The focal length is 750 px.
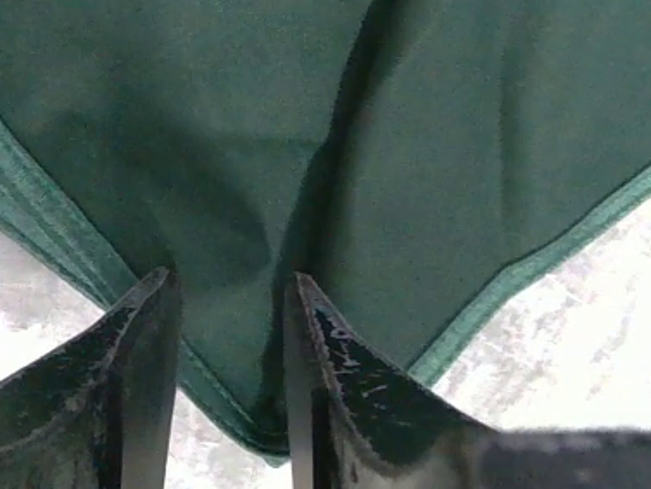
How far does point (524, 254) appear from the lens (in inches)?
7.06

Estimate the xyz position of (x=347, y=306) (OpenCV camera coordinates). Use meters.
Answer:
(0.005, 0.013, 0.165)

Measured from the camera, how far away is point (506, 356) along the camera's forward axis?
213mm

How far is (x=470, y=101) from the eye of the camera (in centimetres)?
15.4

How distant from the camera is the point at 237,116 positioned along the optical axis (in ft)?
0.45

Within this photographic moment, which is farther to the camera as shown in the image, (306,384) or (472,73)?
(472,73)

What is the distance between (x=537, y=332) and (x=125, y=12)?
14.4cm

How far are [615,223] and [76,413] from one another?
0.16 meters

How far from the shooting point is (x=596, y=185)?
177 mm

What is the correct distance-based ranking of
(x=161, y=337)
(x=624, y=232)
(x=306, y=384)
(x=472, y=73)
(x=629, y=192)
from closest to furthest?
(x=306, y=384) < (x=161, y=337) < (x=472, y=73) < (x=629, y=192) < (x=624, y=232)

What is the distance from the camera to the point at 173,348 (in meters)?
0.14

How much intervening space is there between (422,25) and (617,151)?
63 mm

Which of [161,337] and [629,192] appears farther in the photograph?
[629,192]

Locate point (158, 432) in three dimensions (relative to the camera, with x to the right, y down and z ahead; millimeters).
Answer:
(-27, 30, 119)

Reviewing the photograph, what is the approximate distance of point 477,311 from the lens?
0.601 feet

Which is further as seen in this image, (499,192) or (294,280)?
(499,192)

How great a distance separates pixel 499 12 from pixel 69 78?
0.08 metres

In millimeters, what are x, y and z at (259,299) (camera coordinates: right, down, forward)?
(-14, 12, 159)

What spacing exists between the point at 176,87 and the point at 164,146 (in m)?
0.01

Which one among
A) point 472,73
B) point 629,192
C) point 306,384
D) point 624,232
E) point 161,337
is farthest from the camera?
point 624,232

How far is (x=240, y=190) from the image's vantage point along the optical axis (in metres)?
0.15

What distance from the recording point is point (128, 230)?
14.1cm

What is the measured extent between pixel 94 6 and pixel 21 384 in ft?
0.21
